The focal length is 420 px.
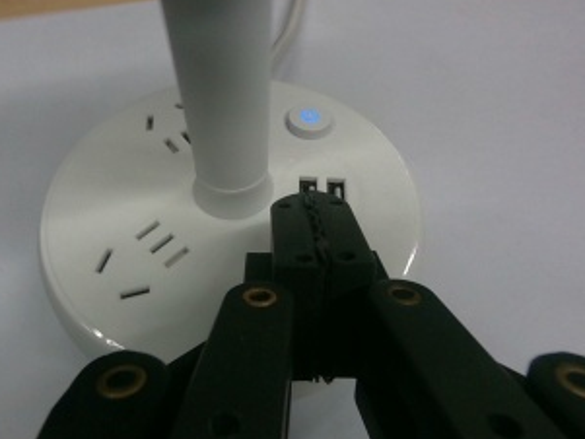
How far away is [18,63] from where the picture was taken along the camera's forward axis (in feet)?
0.697

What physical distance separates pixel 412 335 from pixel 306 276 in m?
0.021

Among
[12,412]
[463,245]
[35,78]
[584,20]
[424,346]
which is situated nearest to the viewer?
[424,346]

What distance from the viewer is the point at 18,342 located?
0.128 meters

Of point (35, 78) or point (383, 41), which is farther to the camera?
point (383, 41)

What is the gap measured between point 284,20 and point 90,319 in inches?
8.08

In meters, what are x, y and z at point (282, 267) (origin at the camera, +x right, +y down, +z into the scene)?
(-0.002, 0.009, 0.077)

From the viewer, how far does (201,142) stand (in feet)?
0.343

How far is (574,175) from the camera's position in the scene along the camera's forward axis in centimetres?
18.4

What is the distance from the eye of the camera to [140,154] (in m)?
0.136

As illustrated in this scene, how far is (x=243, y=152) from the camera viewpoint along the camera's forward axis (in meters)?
0.107

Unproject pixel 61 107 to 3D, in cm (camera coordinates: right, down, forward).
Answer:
(-11.0, -5.3, 19.3)

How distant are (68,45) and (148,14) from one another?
0.051 meters

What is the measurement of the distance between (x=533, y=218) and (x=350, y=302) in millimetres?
123

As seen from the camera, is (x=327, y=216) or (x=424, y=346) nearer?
(x=424, y=346)

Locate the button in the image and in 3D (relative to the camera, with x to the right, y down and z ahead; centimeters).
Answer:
(309,121), at (0.6, -3.4, 14.6)

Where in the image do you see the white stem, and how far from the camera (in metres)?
(222,90), 0.090 metres

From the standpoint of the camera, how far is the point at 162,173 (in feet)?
0.432

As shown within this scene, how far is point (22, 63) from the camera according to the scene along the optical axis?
8.36 inches
